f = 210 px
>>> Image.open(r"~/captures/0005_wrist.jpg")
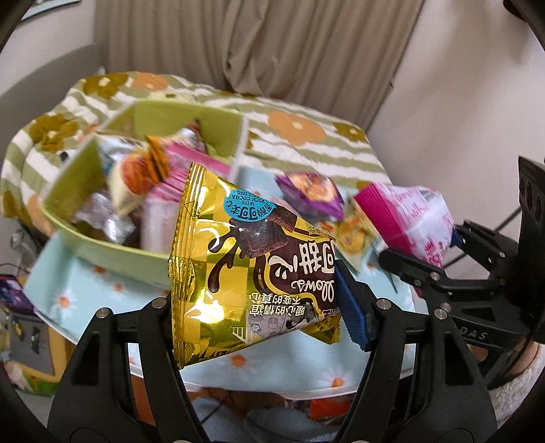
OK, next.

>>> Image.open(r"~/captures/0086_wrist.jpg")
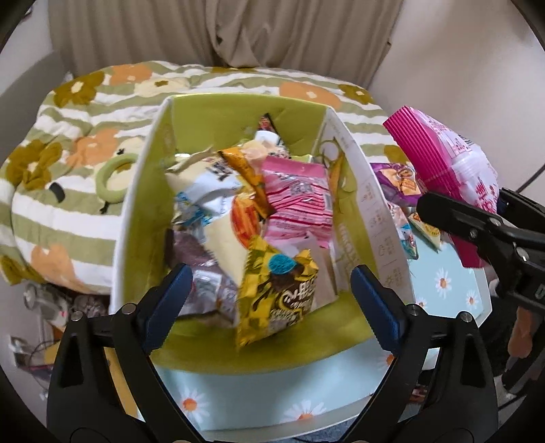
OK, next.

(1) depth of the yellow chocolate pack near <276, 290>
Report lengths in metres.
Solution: 0.151 metres
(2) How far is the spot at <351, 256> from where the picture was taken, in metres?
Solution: 0.254 metres
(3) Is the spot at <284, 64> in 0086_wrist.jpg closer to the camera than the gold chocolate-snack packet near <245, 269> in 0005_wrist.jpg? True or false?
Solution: False
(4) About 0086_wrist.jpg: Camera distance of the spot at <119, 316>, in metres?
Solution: 0.060 metres
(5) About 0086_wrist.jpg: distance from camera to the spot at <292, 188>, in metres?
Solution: 0.250 metres
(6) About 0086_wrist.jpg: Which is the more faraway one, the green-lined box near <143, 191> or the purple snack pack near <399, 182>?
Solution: The purple snack pack
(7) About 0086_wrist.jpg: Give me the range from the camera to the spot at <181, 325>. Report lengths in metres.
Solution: 0.184 metres
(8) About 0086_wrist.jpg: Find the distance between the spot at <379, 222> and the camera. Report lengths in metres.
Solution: 0.214 metres
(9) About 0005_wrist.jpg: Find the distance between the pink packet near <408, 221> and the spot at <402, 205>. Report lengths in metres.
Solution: 0.013 metres
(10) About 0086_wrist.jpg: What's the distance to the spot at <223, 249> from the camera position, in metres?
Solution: 0.180 metres
